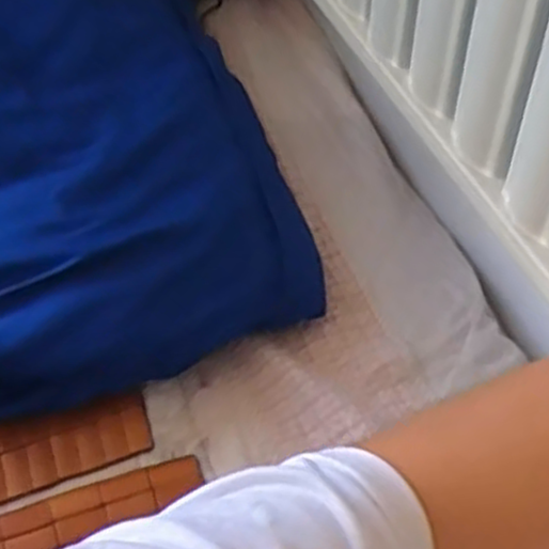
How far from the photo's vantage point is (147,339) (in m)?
0.73

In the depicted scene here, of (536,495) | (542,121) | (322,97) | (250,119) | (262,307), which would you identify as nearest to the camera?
(536,495)

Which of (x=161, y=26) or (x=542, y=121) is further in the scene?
(x=161, y=26)

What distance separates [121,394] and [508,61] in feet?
1.42

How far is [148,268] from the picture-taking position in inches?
28.58

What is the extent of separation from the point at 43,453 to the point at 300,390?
0.783 feet

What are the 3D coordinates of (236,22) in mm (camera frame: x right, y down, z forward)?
(-52, -348, 1121)

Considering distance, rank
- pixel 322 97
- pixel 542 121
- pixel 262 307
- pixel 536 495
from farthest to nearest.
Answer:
1. pixel 322 97
2. pixel 262 307
3. pixel 542 121
4. pixel 536 495

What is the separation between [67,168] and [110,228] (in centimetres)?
8.6

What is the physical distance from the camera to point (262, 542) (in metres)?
0.28

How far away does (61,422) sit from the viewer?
2.408ft

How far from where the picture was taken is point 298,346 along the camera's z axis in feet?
2.56

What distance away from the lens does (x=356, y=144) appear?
977 millimetres

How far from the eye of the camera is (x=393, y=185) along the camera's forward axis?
0.94m

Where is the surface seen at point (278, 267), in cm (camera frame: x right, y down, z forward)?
(0.3, -0.7, 75.0)

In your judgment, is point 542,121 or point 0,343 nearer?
point 542,121

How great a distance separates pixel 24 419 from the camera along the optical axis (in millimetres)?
727

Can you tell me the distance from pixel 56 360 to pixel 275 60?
0.55m

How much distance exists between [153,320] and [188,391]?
80 millimetres

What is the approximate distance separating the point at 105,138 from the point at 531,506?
23.02 inches

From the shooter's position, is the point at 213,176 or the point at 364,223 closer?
the point at 213,176

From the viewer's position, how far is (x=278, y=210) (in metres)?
0.80

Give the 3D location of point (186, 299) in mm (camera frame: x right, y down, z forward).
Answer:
(-78, 22, 727)
